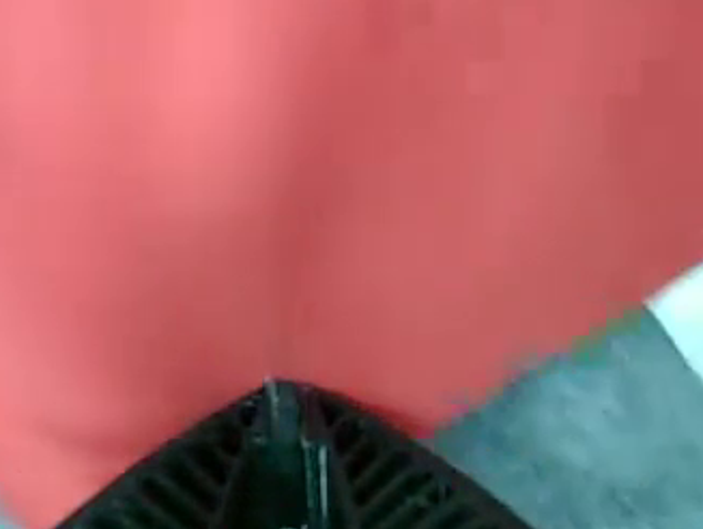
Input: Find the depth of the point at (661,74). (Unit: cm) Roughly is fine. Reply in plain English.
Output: From the viewpoint of this photo, the point at (661,74) is 15 cm away.
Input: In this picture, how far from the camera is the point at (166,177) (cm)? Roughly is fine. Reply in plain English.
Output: In this image, the depth of the point at (166,177) is roughly 14 cm.
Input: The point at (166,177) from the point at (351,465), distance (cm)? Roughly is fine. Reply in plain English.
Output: The distance separating the point at (166,177) and the point at (351,465) is roughly 5 cm.
